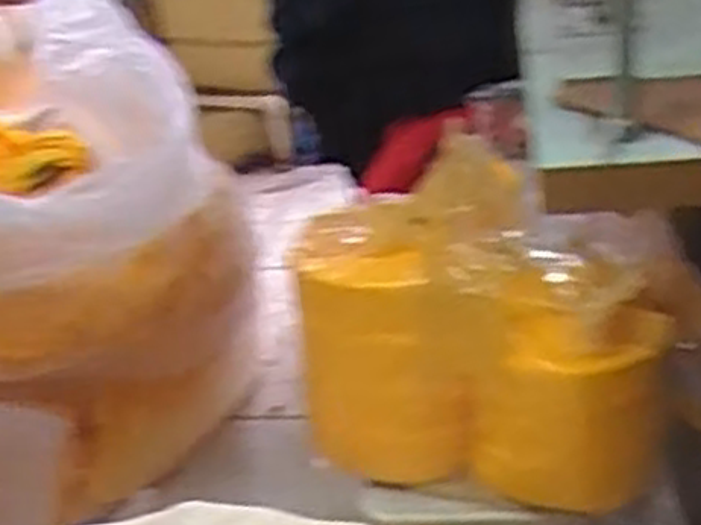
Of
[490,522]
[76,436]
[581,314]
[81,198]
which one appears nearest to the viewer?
[581,314]

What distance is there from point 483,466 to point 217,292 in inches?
25.60

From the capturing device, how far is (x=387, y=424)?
2.883 feet

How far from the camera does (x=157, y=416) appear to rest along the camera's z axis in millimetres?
1479

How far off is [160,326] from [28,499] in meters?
0.27

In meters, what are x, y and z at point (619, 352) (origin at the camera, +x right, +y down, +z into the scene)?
(0.193, 0.065, 0.780)

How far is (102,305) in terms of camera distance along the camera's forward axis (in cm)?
131.5

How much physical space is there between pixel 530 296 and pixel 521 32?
0.25 m

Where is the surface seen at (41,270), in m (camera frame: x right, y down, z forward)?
(-0.342, 0.009, 1.230)

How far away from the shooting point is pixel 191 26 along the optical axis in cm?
242.4

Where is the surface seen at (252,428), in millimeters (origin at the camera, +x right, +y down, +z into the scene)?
(-148, 252, 1679)

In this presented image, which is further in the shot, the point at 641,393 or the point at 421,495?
the point at 421,495

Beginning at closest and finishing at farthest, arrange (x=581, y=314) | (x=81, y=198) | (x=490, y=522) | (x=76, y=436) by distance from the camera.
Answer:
(x=581, y=314) → (x=490, y=522) → (x=81, y=198) → (x=76, y=436)

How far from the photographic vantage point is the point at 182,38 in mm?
2500

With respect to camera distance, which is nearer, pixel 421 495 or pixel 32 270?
pixel 421 495

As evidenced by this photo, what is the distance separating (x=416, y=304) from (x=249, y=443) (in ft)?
3.01

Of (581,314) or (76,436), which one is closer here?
(581,314)

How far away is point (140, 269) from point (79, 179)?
216 millimetres

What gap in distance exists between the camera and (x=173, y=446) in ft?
5.00

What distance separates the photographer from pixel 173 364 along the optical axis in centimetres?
143.1

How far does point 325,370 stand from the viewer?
89.0cm

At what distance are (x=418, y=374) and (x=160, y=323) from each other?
62.1 cm

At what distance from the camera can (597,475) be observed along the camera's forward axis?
2.706ft
